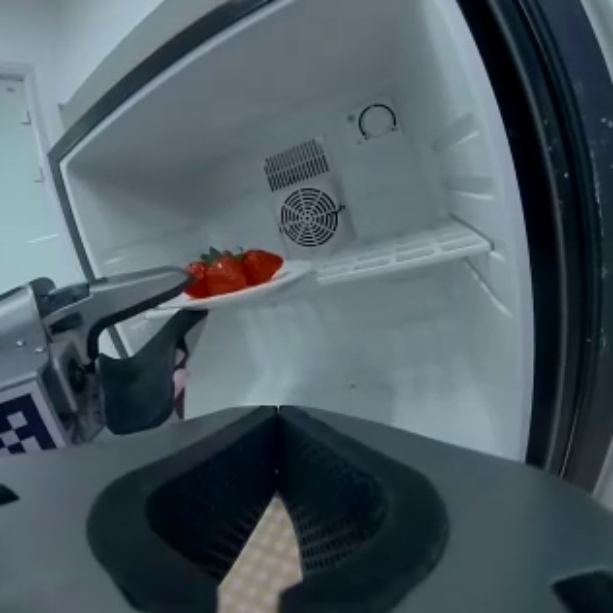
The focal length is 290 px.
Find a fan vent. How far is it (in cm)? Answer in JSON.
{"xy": [307, 222], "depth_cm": 39.2}
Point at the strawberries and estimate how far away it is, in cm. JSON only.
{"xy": [235, 270], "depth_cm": 22.9}
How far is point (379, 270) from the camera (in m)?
0.217
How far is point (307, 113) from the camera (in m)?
0.350
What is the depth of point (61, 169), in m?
0.273
